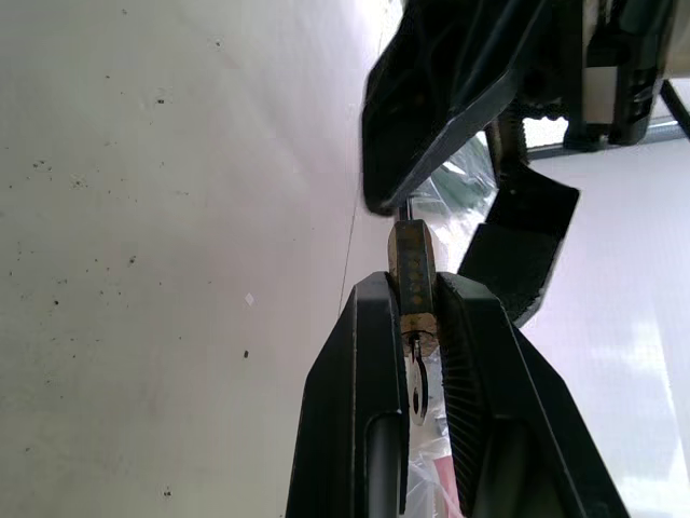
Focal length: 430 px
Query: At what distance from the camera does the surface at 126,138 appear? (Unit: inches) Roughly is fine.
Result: Approx. 6in
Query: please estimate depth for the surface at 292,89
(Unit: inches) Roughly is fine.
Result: Approx. 12in
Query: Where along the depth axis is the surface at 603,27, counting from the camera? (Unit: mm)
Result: Approx. 97mm
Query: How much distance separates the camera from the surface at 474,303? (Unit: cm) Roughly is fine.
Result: Approx. 8cm
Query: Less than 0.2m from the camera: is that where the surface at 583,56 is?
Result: Yes
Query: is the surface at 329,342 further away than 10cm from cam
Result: No
